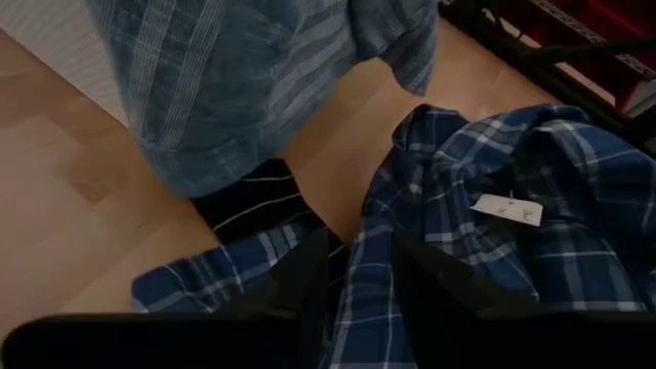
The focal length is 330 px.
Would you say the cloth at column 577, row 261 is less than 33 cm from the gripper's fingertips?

Yes.

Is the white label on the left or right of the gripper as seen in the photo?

Pretty sure it's right.

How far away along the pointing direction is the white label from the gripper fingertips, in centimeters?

Roughly 8.3 cm.

